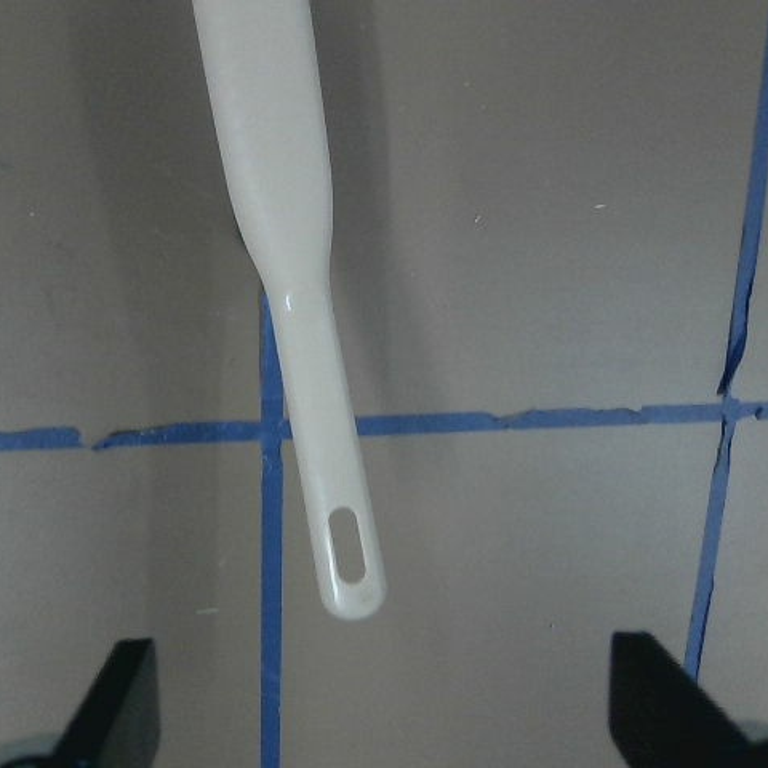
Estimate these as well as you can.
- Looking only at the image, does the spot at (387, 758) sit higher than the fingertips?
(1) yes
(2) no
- 2
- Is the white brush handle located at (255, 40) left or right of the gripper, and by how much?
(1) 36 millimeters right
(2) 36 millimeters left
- 2
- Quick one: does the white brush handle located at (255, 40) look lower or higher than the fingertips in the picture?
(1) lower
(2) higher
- 2
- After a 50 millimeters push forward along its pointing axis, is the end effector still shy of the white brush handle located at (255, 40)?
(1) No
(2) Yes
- 2
